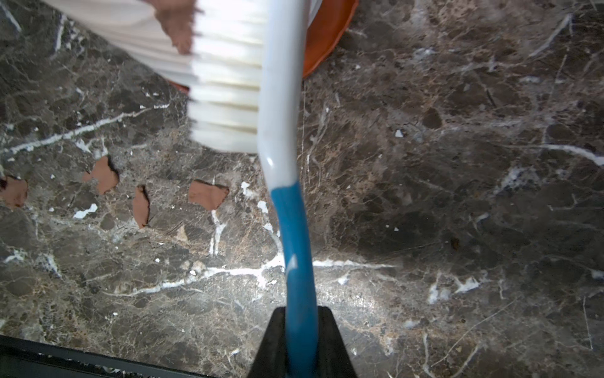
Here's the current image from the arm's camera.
From where this photo was taken, how far away is the point at (380, 33)?
190 mm.
What's the distance from my viewpoint to the point at (534, 129)?
174 mm.
What is the Euclidean distance between the point at (538, 197) and the point at (386, 169)?
122 mm.
Find the depth of the point at (320, 304).
192 mm.
